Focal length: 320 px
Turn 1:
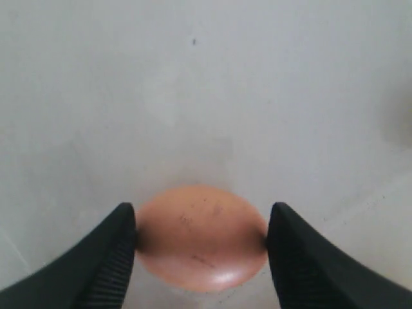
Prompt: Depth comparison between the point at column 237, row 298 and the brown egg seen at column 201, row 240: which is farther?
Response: point at column 237, row 298

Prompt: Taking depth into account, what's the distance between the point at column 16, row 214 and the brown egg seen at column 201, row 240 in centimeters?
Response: 8.7

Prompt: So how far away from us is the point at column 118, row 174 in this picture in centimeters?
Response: 14.9

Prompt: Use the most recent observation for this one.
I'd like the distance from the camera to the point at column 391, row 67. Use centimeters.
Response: 17.4

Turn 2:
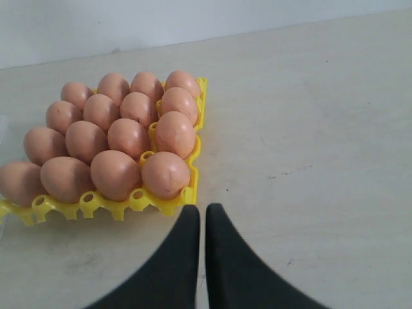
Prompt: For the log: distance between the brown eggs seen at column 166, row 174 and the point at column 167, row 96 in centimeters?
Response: 11.4

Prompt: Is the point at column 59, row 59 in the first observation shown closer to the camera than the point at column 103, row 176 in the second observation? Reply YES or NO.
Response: YES

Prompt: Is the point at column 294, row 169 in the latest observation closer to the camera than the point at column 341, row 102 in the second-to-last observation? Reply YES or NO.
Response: NO

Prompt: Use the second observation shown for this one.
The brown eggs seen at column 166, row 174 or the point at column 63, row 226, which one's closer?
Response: brown eggs seen at column 166, row 174

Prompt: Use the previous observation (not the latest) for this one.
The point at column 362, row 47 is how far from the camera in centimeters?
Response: 16.7

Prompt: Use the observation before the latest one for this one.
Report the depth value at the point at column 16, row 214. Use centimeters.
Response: 14.1

